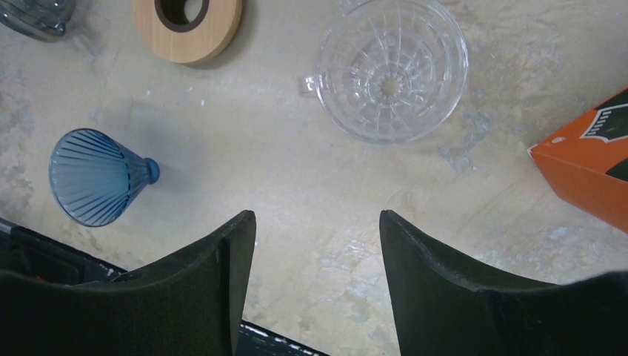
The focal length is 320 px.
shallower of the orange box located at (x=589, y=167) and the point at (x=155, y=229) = orange box located at (x=589, y=167)
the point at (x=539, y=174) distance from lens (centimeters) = 28.5
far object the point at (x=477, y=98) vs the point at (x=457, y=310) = point at (x=477, y=98)
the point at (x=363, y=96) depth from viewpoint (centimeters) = 31.1
